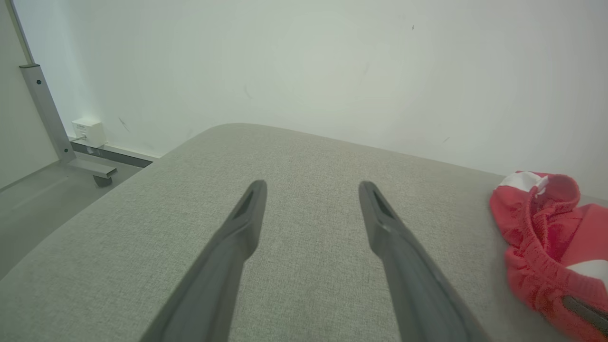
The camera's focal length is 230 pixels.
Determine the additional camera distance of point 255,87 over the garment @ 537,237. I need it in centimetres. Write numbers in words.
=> forty centimetres
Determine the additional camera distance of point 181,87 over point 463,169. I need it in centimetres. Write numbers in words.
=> twenty-three centimetres
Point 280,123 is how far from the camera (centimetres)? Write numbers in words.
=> sixty-eight centimetres
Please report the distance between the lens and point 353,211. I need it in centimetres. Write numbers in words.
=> twenty-nine centimetres
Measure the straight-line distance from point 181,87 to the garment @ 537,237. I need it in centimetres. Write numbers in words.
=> eighty-four centimetres
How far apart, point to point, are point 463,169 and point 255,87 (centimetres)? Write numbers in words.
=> fifty-five centimetres
